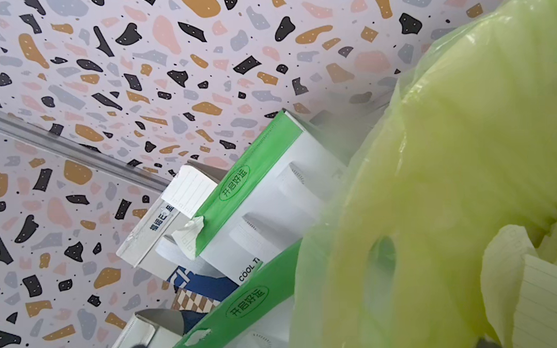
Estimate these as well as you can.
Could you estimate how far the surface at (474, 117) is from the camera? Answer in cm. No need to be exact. ~19 cm
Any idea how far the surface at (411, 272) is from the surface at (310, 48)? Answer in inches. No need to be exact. ~18 in
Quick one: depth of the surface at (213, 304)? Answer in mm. ~757 mm
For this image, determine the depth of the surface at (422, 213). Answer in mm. ~211 mm
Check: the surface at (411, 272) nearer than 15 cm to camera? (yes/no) no
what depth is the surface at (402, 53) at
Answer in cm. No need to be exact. ~57 cm
